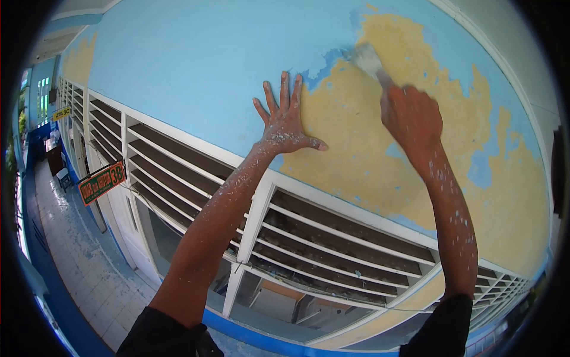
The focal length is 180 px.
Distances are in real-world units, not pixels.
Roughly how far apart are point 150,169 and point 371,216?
2.909ft

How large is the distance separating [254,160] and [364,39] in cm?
35.2

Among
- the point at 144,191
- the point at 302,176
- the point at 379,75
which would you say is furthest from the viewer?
the point at 144,191

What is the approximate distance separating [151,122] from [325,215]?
71.1 cm

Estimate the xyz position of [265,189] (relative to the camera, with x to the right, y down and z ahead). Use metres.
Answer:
(-0.060, 0.045, 0.503)

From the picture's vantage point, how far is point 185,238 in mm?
211

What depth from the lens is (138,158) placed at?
0.67 m

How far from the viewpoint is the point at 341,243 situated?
23.41 inches

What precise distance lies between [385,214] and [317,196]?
201mm

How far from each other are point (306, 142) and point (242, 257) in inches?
21.40

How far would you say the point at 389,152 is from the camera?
0.38 m

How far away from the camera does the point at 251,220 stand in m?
0.57

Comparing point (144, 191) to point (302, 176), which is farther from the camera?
point (144, 191)

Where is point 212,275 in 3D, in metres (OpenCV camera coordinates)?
(-0.112, 0.155, 0.227)

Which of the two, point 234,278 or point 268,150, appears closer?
point 268,150

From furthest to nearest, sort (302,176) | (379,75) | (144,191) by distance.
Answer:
(144,191), (302,176), (379,75)

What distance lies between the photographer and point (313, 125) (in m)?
0.40

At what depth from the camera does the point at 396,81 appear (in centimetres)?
30.9

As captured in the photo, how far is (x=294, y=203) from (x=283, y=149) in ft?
0.85

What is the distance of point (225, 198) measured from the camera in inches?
10.37

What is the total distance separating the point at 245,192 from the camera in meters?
0.29

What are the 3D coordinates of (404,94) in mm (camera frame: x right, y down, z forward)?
(162, -108, 196)
